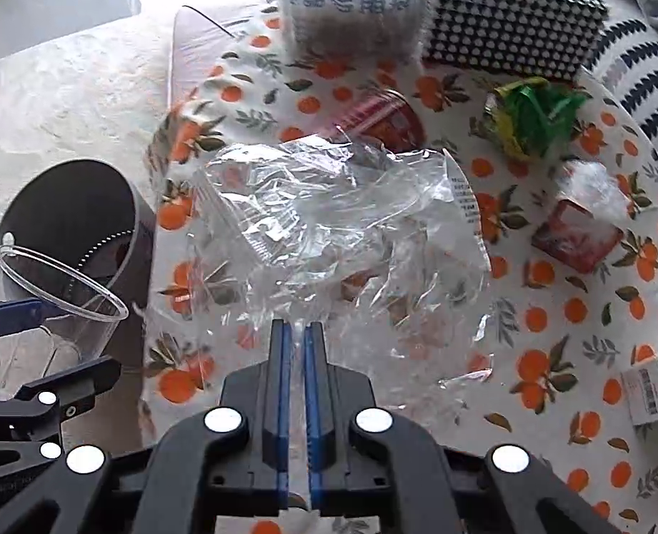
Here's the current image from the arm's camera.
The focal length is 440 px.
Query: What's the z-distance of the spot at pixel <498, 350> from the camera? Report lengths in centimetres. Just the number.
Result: 30.0
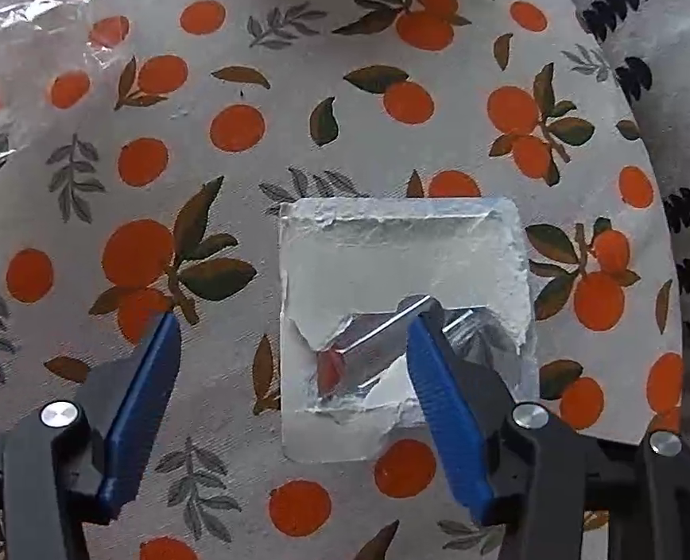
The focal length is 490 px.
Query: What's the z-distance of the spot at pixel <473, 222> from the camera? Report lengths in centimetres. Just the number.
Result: 14.7
